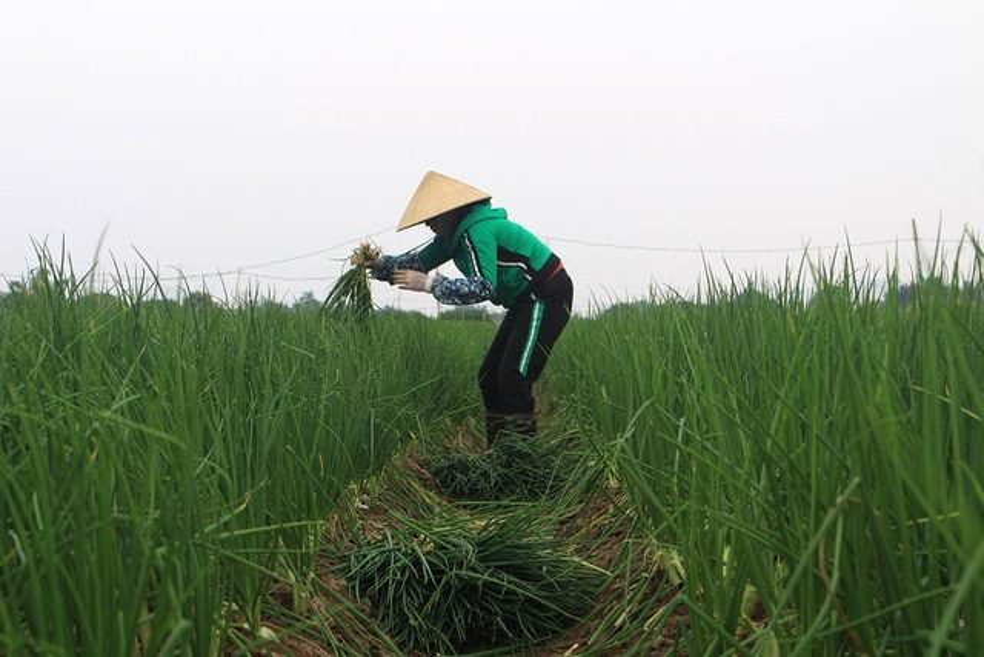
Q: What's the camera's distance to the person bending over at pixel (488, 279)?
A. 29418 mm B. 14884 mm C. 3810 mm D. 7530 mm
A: C.
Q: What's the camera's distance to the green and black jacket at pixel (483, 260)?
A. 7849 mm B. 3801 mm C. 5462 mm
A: B.
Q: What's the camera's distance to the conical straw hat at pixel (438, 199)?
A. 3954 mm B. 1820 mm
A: A.
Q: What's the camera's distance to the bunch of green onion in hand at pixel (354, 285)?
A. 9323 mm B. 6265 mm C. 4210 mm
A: C.
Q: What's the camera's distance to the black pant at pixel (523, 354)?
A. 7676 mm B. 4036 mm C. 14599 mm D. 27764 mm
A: B.
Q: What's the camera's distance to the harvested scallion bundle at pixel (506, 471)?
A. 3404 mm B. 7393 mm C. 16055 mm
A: A.
